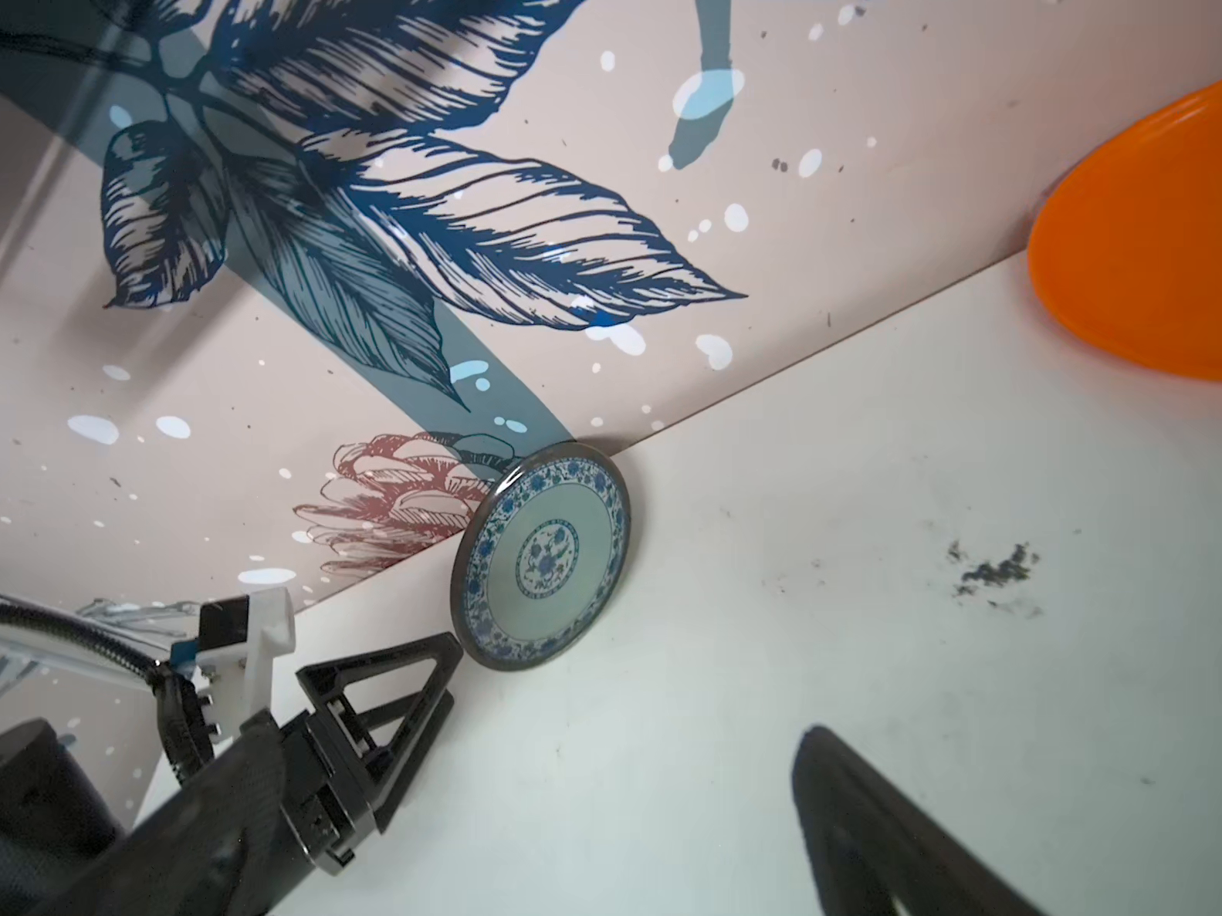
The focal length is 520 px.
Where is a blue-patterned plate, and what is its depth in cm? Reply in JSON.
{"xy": [543, 548], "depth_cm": 35.9}
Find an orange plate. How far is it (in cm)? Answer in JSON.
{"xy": [1155, 242], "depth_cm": 21.5}
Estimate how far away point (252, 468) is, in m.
0.42
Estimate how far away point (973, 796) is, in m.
0.18
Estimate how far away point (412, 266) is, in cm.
29.8
